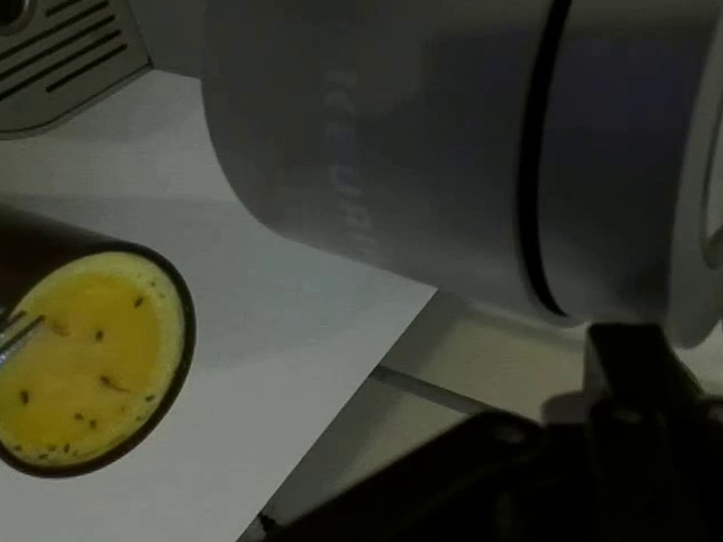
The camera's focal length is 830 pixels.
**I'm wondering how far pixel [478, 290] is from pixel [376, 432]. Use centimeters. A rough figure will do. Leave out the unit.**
112

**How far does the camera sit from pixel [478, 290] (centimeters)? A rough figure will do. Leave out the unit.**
19

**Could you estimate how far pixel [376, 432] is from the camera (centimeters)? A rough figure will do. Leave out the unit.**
128

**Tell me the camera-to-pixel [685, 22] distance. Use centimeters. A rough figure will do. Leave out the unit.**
14

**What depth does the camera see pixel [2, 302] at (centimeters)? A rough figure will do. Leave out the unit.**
31

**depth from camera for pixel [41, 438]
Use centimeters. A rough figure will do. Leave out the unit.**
33

